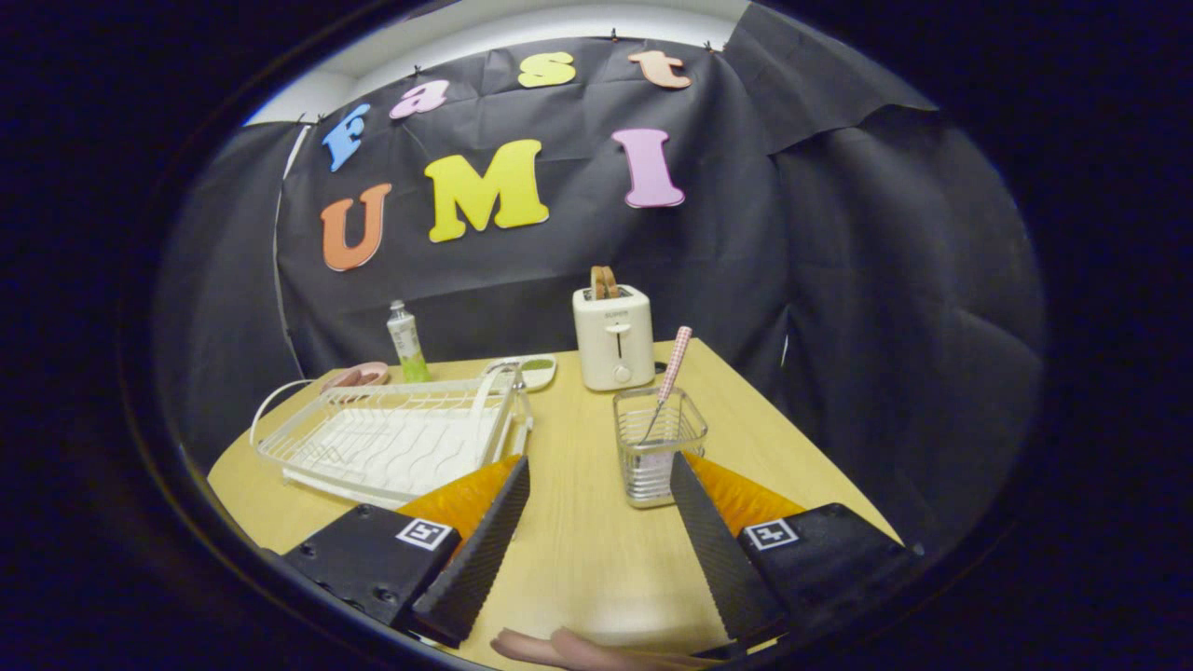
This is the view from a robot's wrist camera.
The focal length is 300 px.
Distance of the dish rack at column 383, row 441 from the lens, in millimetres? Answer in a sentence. In this image, the depth of the dish rack at column 383, row 441 is roughly 333 mm.
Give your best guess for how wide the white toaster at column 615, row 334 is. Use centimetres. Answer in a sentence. Edge to edge, the white toaster at column 615, row 334 spans 11.9 cm.
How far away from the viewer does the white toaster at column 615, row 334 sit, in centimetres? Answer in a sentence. Looking through the camera, the white toaster at column 615, row 334 is about 46.8 cm away.
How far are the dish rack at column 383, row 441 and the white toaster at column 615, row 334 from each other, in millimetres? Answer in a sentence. The white toaster at column 615, row 334 lies at a distance from the dish rack at column 383, row 441 of about 417 mm.
